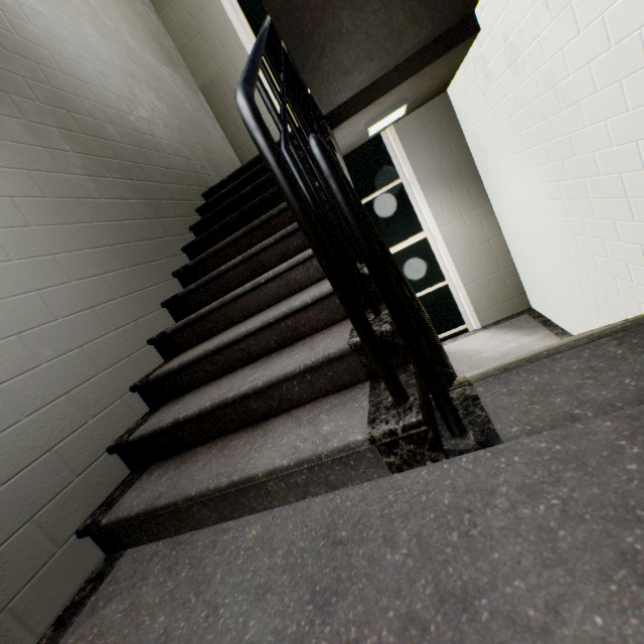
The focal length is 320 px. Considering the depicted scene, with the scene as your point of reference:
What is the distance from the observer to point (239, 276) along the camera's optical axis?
214cm

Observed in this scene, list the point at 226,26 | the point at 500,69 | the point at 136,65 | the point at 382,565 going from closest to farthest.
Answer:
1. the point at 382,565
2. the point at 500,69
3. the point at 136,65
4. the point at 226,26

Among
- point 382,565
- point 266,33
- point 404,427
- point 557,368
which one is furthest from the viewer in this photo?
point 266,33

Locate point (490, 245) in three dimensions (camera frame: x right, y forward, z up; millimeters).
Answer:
(2527, 4828, 1154)

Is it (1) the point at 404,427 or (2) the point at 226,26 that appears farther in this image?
(2) the point at 226,26

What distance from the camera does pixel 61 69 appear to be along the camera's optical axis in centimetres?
239

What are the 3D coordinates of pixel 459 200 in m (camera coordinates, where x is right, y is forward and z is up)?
(2.00, 4.70, 1.77)

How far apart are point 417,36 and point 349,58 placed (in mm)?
592

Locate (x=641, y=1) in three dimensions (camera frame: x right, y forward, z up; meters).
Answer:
(1.42, 1.43, 1.43)

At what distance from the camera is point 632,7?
148 cm

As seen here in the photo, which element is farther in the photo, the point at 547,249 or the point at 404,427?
the point at 547,249

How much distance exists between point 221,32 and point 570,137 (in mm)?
4729

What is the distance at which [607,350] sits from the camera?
995 millimetres

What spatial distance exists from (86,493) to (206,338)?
931 millimetres

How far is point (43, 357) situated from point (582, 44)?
331 cm

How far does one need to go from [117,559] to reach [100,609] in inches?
9.0

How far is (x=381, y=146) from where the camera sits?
4801mm

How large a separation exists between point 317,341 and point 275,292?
559 millimetres

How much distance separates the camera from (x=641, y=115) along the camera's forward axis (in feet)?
5.54

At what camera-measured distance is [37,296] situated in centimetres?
159

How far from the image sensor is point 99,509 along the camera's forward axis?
141cm

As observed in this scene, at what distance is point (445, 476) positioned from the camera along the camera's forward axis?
0.88 m

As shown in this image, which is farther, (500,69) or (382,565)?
(500,69)
